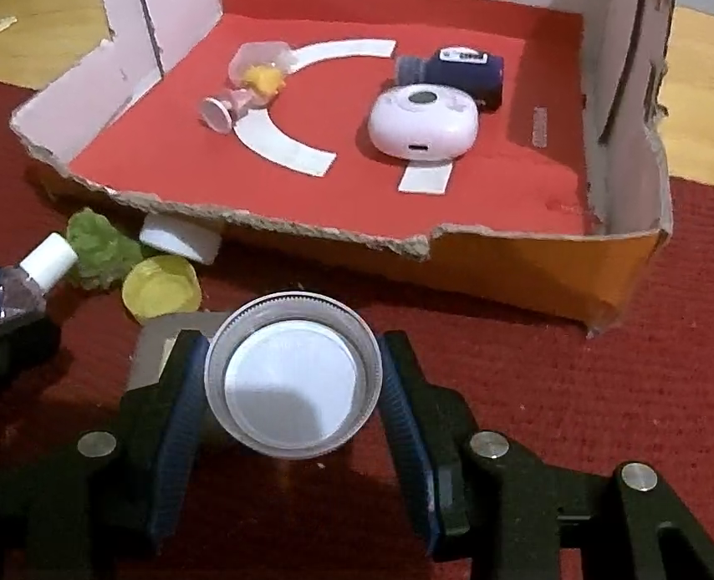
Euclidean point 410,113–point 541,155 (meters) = 0.068
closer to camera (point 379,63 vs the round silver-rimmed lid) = round silver-rimmed lid
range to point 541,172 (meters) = 0.220
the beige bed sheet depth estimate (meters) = no beige bed sheet in this image
